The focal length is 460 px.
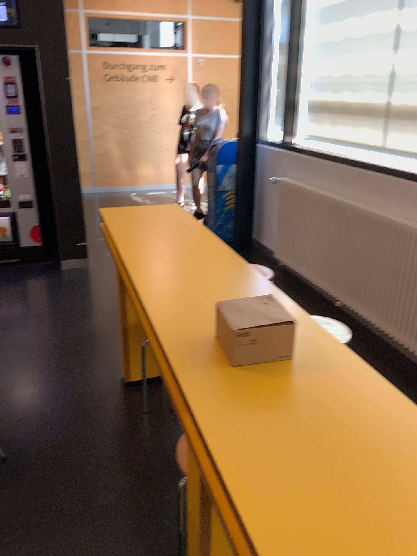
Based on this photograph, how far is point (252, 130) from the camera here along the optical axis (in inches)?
174

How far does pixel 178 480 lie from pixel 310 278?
91.8 inches

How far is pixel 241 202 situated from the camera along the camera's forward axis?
4.72 metres

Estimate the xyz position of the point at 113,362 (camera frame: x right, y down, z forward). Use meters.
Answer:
(-0.58, 0.56, 2.84)

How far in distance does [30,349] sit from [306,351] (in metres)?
2.22

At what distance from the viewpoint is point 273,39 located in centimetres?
436

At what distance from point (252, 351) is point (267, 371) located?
6 centimetres

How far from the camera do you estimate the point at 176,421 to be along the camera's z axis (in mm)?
2287

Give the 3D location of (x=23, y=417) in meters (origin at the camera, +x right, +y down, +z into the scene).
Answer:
(-0.93, 0.74, 2.36)

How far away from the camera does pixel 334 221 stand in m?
3.41

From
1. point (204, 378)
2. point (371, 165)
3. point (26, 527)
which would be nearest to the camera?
point (204, 378)

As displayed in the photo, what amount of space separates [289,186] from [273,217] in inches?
19.7

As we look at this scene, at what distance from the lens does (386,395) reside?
3.58 feet

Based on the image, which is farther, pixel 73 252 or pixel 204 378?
pixel 73 252

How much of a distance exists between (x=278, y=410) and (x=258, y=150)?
153 inches

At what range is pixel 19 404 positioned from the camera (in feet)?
8.05

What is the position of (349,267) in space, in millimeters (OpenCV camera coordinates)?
(1015, -34, 3307)

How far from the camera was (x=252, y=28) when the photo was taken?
13.5 ft

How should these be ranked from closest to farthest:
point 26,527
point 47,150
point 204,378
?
point 204,378, point 26,527, point 47,150

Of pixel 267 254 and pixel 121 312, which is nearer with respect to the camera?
pixel 121 312

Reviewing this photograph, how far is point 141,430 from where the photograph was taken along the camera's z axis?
2.27 m

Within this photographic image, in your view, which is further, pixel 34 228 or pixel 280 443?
pixel 34 228

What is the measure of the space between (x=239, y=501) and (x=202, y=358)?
463 mm
